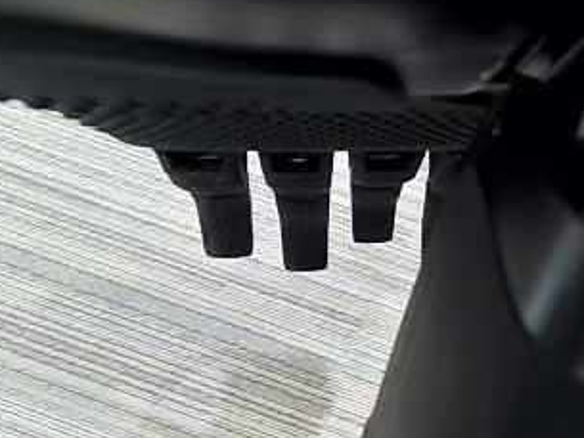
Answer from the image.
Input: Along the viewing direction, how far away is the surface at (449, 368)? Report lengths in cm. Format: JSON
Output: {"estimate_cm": 8}
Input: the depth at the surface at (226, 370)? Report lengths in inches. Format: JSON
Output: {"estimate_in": 24}
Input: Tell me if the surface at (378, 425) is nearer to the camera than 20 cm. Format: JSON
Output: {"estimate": true}
